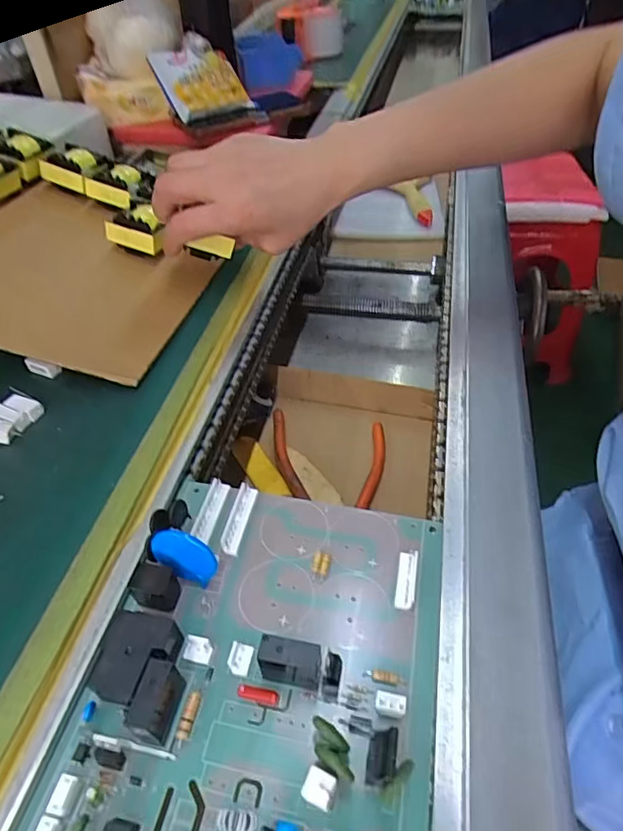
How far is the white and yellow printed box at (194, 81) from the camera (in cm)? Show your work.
Edge pixels: (147, 57), (255, 108)
Physical span ≈ 14.6 cm
Span in the image = √((255 − 147)² + (108 − 57)²) = 119 px
Focal length ≈ 510 px
Distance = focal length × physical span ÷ span in the image = 510 × 14.6 ÷ 119 = 62.6 cm
